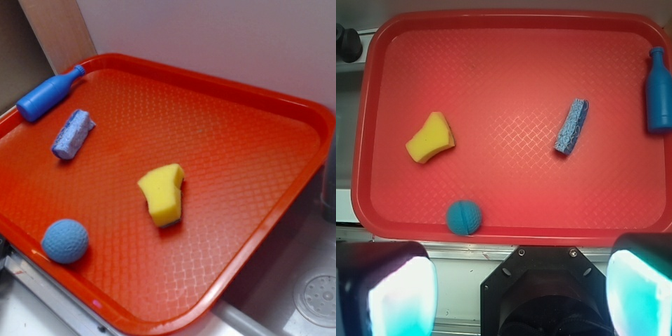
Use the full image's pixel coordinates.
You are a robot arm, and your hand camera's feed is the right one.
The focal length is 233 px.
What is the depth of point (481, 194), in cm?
29.3
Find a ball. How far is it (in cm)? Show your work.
Position in the image: (464, 217)
Edge pixels: (446, 218), (481, 218)
Span in pixels = 481 − 446 = 35 px
Physical span ≈ 3.9 cm
Depth = focal length × physical span / span in pixels = 233 × 3.9 / 35 = 26.0 cm
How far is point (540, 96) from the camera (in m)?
0.304
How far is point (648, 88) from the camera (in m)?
0.287
